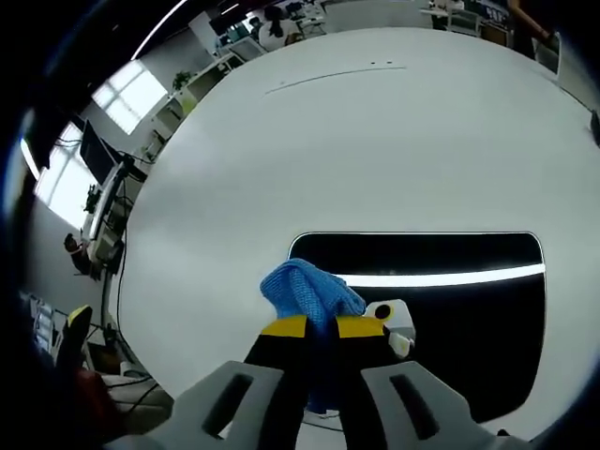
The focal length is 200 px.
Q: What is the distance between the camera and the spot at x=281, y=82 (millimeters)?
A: 347 millimeters.
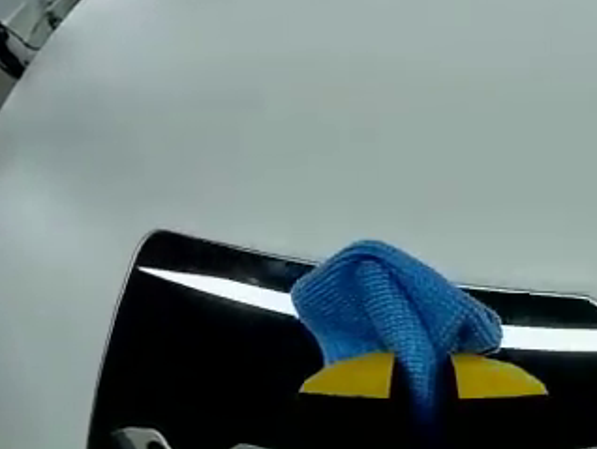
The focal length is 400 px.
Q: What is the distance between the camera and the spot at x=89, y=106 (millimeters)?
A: 330 millimeters.
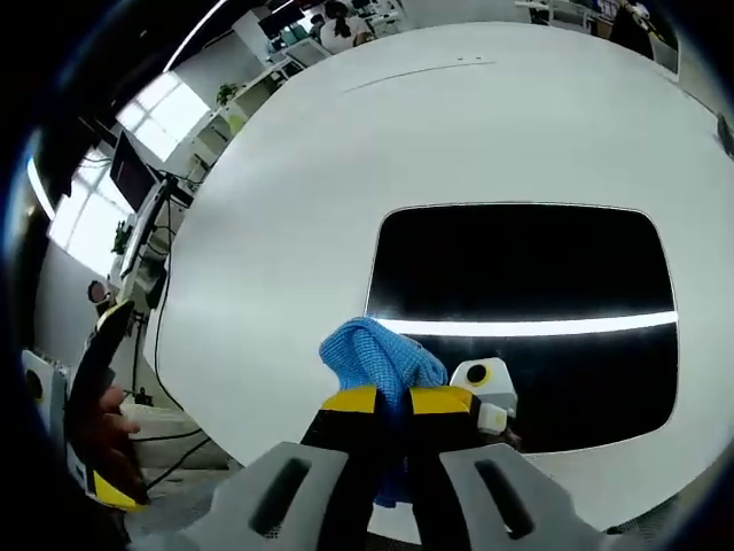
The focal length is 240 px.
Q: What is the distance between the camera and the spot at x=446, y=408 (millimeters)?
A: 82 millimeters.
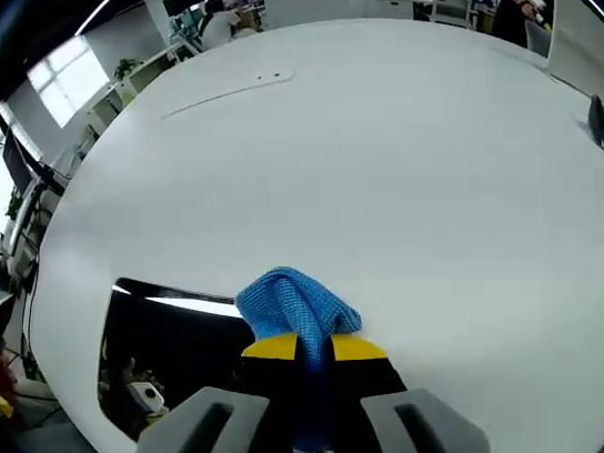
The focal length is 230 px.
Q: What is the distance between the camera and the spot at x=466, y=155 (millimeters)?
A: 181 millimeters.
